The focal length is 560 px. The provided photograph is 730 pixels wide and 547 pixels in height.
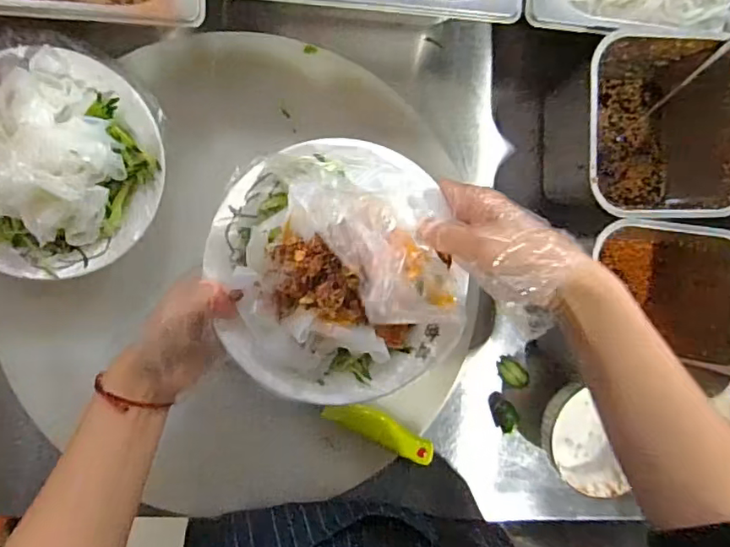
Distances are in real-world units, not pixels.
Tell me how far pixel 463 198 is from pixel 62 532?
1.164 ft

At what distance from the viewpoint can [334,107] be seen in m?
0.54

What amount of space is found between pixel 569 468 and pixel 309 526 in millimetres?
276

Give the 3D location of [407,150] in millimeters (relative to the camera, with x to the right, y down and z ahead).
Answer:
(42, -123, 560)

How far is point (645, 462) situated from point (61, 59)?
0.54 m

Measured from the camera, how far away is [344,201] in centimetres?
33.9

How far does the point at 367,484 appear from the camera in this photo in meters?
0.57

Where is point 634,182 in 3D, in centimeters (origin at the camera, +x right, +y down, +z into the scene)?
(28.1, -9.5, 59.6)

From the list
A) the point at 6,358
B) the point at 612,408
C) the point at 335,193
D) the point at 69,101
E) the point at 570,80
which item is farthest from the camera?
the point at 570,80

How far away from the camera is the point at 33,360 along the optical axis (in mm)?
510

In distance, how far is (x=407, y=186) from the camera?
408mm

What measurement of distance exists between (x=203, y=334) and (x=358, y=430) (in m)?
0.23

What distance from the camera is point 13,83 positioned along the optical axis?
42.4cm

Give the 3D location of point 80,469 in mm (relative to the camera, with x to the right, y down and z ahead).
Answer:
(-195, 135, 371)

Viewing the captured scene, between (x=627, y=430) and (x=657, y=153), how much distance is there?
0.34 metres

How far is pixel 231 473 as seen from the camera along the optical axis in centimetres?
57.5

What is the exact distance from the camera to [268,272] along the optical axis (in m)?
0.38

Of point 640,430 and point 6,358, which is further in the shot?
point 6,358

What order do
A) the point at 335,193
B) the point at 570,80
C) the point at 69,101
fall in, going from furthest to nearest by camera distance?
the point at 570,80 > the point at 69,101 > the point at 335,193

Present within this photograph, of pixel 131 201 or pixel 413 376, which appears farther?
pixel 131 201

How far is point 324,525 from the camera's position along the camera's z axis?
1.597ft

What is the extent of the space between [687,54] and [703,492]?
0.38 meters

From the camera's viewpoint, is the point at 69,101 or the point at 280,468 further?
the point at 280,468
